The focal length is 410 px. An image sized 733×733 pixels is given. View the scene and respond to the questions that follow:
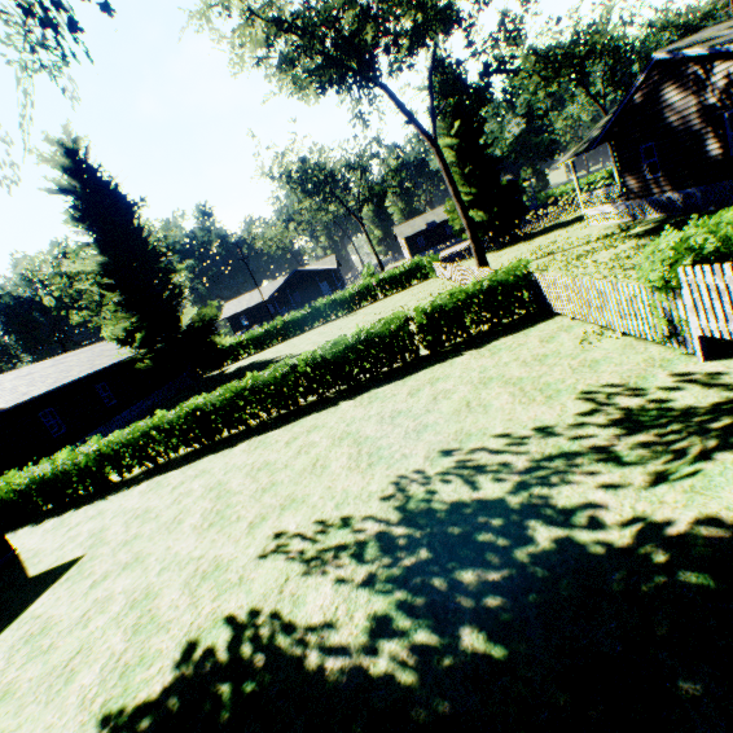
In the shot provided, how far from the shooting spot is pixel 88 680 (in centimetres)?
622

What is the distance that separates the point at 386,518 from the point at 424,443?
2.34 meters

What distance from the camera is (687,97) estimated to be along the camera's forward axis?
1706cm

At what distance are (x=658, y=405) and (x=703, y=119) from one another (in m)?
16.7

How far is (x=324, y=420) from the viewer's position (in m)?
13.1

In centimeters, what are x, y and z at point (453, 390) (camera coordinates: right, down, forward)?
(232, 64, 1106)

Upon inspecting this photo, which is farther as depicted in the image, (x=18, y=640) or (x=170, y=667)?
(x=18, y=640)

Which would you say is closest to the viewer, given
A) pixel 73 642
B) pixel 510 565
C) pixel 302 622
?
pixel 510 565

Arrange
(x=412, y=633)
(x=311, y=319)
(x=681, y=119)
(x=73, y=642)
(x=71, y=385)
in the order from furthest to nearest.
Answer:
(x=311, y=319) > (x=71, y=385) > (x=681, y=119) > (x=73, y=642) > (x=412, y=633)

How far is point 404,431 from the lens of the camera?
990 centimetres

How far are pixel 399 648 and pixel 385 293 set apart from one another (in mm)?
36077

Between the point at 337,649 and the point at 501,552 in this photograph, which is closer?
the point at 337,649

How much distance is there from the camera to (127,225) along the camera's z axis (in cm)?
2961

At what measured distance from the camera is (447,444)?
849 cm

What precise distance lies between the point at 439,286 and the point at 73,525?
25.1 m

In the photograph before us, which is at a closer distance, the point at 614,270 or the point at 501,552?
the point at 501,552

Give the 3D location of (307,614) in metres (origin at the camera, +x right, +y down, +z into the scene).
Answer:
(-0.82, 3.43, 5.69)

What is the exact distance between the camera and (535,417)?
8095 mm

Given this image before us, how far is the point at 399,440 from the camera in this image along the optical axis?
9.56 meters

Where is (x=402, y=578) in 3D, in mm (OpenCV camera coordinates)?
(480, 2880, 5615)

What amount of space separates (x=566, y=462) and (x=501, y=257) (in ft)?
91.9

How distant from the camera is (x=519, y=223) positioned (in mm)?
35347

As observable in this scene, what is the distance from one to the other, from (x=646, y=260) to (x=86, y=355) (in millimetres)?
36049
